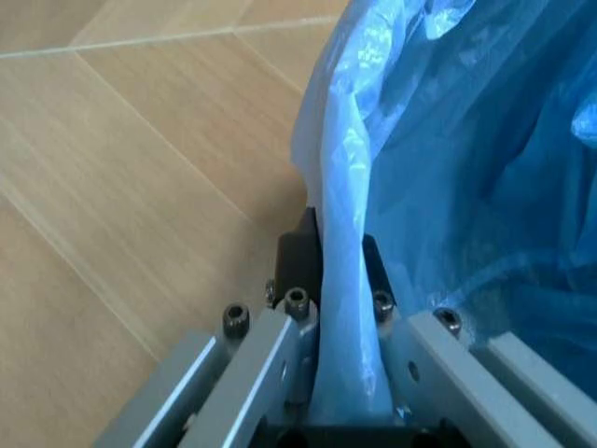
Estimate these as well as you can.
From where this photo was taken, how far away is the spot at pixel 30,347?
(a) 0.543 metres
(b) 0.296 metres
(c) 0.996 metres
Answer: b
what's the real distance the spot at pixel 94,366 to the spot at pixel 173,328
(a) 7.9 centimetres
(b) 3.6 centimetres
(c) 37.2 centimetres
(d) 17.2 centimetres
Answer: a
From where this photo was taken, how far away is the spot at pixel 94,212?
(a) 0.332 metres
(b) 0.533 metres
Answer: a
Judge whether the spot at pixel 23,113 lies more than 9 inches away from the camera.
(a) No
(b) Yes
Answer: b
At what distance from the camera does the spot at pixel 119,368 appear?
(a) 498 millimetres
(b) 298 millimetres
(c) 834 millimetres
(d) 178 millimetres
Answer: b
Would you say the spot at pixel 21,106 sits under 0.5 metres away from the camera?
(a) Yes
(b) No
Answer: a
